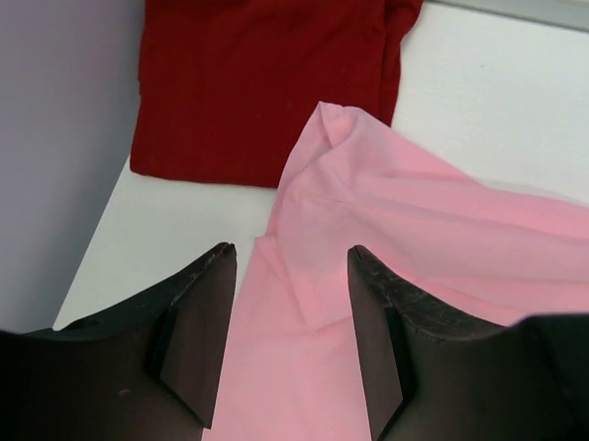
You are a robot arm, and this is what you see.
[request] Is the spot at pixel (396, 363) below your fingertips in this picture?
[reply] yes
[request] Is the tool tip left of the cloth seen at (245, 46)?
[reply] no
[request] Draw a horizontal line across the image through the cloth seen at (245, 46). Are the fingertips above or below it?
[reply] below
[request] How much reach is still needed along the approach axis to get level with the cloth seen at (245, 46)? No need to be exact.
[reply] 0.26 m
